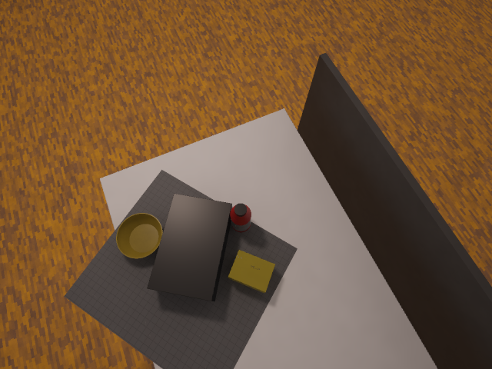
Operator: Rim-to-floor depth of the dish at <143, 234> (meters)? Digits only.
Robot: 0.038
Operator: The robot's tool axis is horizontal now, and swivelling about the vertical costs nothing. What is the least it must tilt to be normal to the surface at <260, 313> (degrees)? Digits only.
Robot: 88
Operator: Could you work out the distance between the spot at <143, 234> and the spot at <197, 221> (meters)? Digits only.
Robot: 0.179
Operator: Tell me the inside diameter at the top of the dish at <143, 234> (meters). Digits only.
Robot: 0.116
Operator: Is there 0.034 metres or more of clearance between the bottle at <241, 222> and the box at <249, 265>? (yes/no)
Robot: Yes
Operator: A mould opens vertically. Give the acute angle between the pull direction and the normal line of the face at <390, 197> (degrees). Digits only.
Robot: 90
